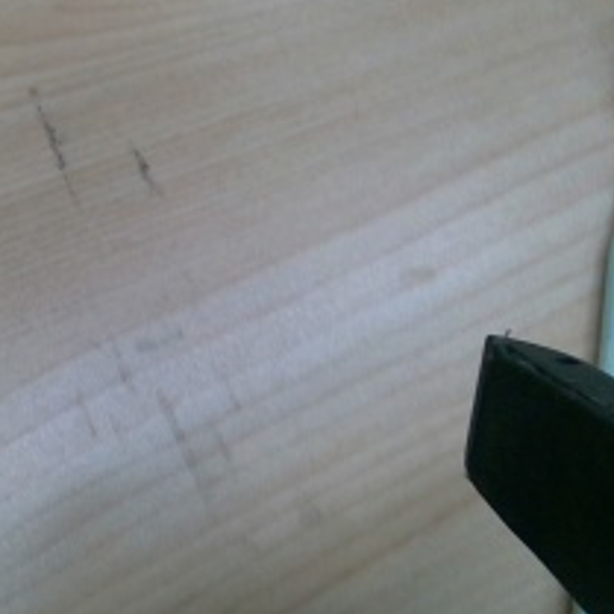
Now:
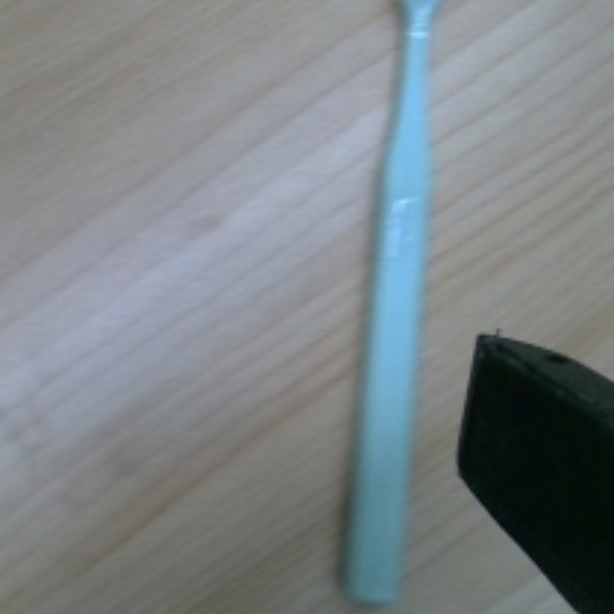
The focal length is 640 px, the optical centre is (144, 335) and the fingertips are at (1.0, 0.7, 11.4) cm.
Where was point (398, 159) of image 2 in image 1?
out of view
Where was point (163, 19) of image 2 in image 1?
[388, 76]
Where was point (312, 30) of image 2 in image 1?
[539, 110]
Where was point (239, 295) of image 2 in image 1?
[453, 352]
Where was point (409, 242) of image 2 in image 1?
out of view
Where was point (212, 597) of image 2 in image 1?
out of view
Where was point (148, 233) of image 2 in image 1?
[359, 274]
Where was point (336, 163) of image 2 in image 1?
[559, 236]
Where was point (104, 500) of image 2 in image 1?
[287, 550]
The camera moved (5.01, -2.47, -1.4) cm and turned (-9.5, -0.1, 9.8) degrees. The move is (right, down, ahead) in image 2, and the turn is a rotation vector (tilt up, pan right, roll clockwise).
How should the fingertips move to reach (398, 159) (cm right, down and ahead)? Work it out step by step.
Same point in image 1: out of view, so can't triangulate
Depth by eye: about 17.0 cm
Right of the camera = (x - centre x) * depth / focal length = (398 - 144) * 17.0 / 640 = 6.7 cm
Down from the camera = (y - centre y) * depth / focal length = (159 - 335) * 17.0 / 640 = -4.7 cm
From the fingertips = (right, down, depth) - fingertips = (6.7, -4.7, 17.0) - (1.0, 0.7, 11.4) = (5.7, -5.4, 5.6) cm
Would the fingertips close on that exact spot? no
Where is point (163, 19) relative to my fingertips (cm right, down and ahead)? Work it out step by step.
Same point in image 1: (388, 76)
Lens distortion: small
With the camera's turn undone = (388, 76) rotated by (9.5, 0.1, -9.8) degrees = (350, -101)
Shift in x = 350 - 163 = 187 px
Pixels from centre = 350 - 144 = 206 px
Depth = (focal length * move right - pixels from centre * move ahead) / shift = (640 * 5.01 - 206 * (-1.4)) / 187 = (3206.4 - (-288.4)) / 187 = 3494.8 / 187 = 18.7 cm
Right of the camera = (x - centre x) * depth / focal length = (163 - 144) * 18.7 / 640 = 0.6 cm
Down from the camera = (y - centre y) * depth / focal length = (19 - 335) * 18.7 / 640 = -9.2 cm
From the fingertips = (right, down, depth) - fingertips = (0.6, -9.2, 18.7) - (1.0, 0.7, 11.4) = (-0.4, -9.9, 7.3) cm
Would the fingertips close on that exact spot? no
